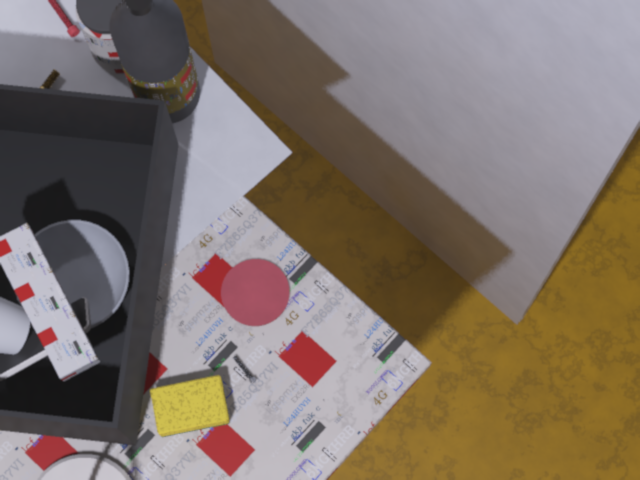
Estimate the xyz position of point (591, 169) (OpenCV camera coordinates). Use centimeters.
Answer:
(34.7, -9.0, 192.4)

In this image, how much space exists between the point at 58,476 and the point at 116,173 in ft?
1.31

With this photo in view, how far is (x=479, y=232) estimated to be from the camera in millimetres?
2533

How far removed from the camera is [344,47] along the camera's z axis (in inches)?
89.94

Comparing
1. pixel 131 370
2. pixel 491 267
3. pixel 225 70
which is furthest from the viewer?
pixel 225 70

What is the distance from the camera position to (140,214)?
196.6 centimetres

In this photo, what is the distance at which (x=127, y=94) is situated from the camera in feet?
6.60

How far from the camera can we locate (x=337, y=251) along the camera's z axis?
2.88 meters

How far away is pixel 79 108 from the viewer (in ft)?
6.14

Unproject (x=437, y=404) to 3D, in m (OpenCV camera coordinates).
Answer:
(0.218, 0.306, 2.800)

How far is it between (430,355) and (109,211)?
3.328 ft

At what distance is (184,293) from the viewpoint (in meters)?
1.94

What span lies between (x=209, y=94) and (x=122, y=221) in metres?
0.21

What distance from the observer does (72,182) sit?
77.86 inches

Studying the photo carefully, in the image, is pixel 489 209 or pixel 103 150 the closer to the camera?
pixel 103 150

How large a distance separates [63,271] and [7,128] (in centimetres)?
20.9

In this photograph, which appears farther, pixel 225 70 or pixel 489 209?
pixel 225 70
